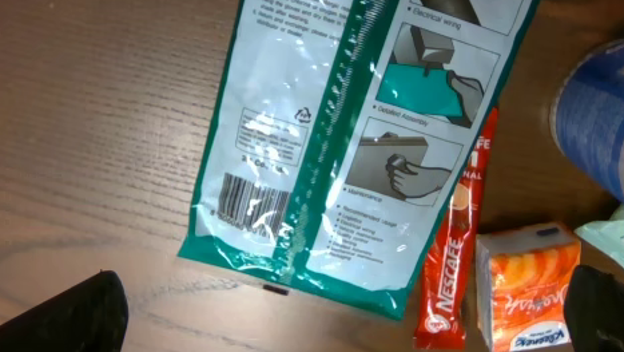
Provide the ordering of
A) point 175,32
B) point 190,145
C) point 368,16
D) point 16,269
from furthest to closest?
point 16,269, point 190,145, point 175,32, point 368,16

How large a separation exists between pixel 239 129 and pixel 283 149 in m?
0.03

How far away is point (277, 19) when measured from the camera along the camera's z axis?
7.87 inches

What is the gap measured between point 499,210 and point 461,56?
10.0 centimetres

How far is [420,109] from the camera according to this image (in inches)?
8.23

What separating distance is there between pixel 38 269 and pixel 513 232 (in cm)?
29.3

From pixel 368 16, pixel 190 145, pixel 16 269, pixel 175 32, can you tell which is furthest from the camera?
pixel 16 269

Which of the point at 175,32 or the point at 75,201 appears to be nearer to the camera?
the point at 175,32

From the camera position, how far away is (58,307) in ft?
0.26

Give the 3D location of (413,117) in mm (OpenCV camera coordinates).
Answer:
(51, -29, 211)

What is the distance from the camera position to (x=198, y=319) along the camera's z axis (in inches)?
11.58

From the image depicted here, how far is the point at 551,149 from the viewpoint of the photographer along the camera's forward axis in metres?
0.23

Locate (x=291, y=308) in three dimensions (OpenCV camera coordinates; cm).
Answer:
(-1.2, 8.5, 28.6)

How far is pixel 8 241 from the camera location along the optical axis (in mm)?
278

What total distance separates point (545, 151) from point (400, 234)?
0.09m

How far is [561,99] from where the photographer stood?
0.708ft

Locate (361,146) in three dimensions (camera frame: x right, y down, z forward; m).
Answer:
(0.025, -0.015, 0.219)

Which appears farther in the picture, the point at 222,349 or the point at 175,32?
the point at 222,349

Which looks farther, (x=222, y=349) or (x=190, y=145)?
(x=222, y=349)

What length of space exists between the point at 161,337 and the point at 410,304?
0.17 metres

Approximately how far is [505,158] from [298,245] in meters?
0.13

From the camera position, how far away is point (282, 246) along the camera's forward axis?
0.25 m

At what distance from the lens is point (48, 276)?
287 millimetres
